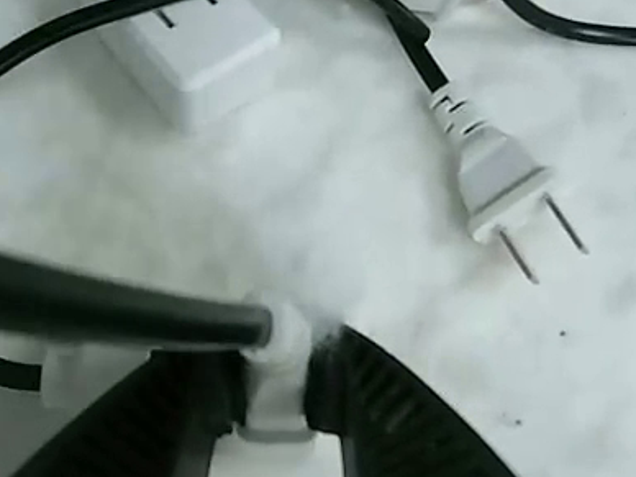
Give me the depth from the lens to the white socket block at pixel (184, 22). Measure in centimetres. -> 15.0
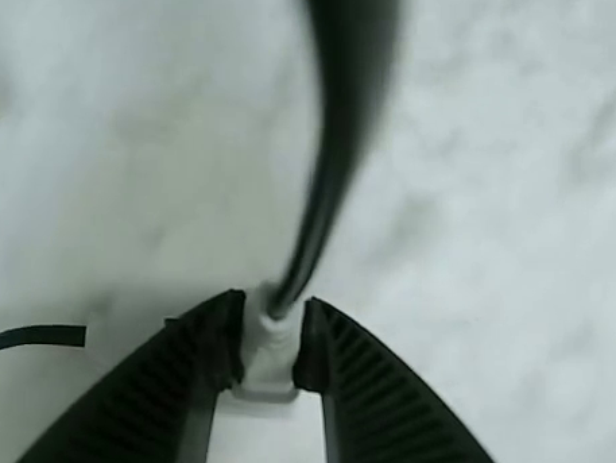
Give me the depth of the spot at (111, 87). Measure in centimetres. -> 15.7
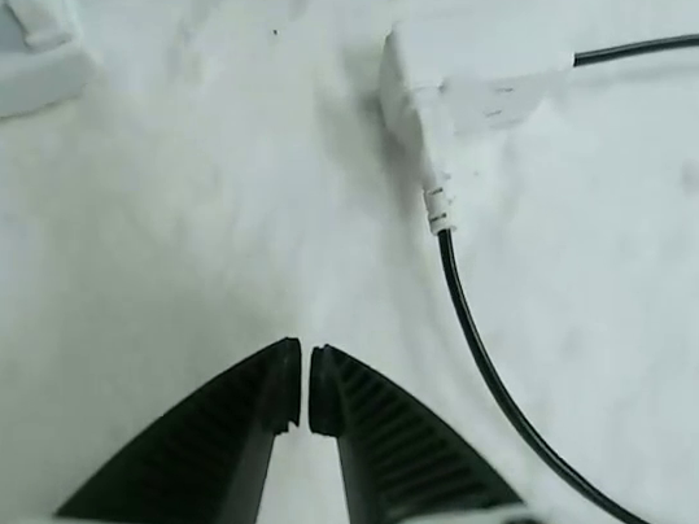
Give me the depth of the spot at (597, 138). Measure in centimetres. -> 19.0
